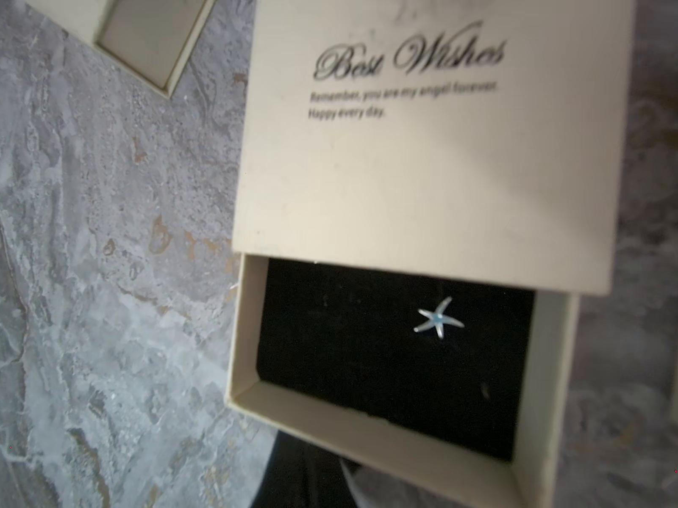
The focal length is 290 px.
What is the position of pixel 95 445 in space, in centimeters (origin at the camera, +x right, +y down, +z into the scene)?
(-12.2, 9.0, 13.0)

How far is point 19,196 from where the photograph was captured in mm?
152

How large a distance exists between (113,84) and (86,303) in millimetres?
109

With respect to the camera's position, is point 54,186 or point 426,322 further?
point 54,186

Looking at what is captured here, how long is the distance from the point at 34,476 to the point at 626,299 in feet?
0.892

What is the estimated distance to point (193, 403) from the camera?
0.117 meters

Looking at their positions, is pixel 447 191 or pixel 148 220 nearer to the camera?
pixel 447 191

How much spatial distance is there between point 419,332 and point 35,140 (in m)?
0.232

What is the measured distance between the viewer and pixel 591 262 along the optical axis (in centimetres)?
5.8

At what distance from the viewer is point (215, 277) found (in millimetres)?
116

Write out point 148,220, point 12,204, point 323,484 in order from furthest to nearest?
point 12,204 → point 148,220 → point 323,484

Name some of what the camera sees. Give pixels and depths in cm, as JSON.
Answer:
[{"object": "open cream tray", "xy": [148, 35], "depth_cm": 10.7}, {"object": "cream drawer-style jewelry box", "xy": [426, 176], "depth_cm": 6.6}]

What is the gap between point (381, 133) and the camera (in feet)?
0.224

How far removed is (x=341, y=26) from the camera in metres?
0.072

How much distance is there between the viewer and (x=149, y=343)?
0.405 feet

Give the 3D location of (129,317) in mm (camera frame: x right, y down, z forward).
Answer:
(-101, 29, 127)

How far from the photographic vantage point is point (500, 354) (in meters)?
0.087

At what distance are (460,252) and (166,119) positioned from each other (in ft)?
0.451
